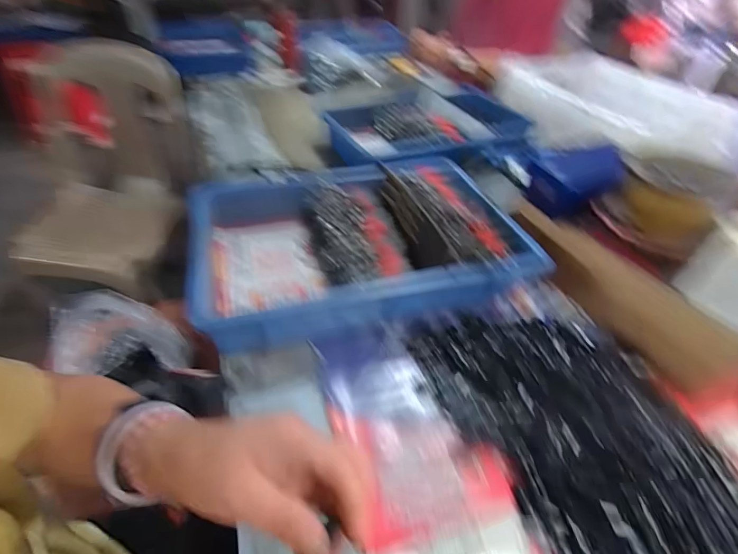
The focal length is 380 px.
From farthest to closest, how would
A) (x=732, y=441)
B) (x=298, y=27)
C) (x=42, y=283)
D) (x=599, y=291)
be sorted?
(x=298, y=27), (x=42, y=283), (x=599, y=291), (x=732, y=441)

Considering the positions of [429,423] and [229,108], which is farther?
[229,108]

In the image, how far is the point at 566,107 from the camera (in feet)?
3.142

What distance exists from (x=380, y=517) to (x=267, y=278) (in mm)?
341

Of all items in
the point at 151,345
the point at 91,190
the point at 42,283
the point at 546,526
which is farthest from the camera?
the point at 91,190

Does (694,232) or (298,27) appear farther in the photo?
(298,27)

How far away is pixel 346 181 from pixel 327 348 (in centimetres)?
29.7

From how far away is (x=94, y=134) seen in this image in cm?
225.2

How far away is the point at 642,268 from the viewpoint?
447 millimetres

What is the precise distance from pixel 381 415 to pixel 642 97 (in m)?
1.148

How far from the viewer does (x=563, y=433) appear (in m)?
0.361

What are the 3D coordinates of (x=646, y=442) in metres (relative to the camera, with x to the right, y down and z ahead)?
(0.251, 0.150, 0.347)

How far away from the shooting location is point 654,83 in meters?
1.031

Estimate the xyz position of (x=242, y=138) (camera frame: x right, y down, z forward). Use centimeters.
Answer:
(-31.5, -34.3, 95.2)

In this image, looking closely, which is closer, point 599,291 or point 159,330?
point 599,291

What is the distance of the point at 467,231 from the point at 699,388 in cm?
31.3

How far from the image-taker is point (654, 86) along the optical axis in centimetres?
103.3

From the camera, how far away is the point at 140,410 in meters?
0.277

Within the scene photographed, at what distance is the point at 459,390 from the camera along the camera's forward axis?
1.375ft

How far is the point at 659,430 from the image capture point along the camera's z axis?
363 mm

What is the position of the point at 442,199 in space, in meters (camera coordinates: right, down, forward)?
(0.110, -0.116, 0.576)

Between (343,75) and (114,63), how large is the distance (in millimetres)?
656

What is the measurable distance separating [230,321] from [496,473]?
303 mm
